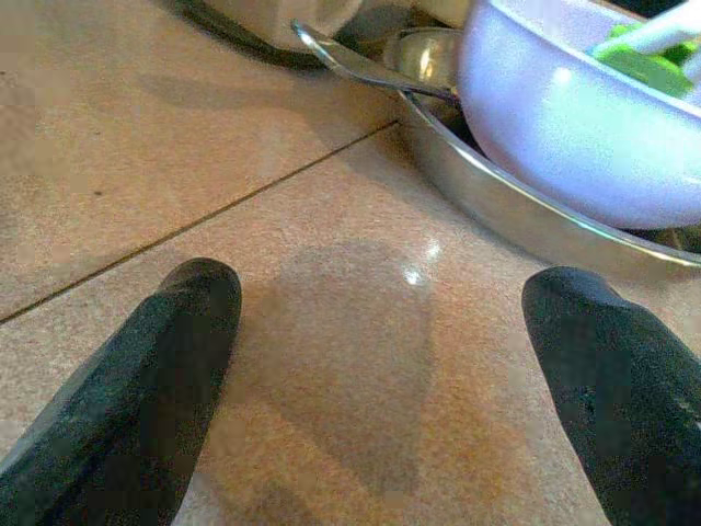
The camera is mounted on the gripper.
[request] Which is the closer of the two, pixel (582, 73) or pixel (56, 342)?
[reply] pixel (56, 342)
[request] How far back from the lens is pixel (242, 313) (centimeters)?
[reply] 11
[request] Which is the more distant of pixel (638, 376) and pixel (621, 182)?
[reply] pixel (621, 182)
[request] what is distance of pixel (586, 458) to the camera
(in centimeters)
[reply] 7
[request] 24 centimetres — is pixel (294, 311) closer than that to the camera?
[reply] Yes.
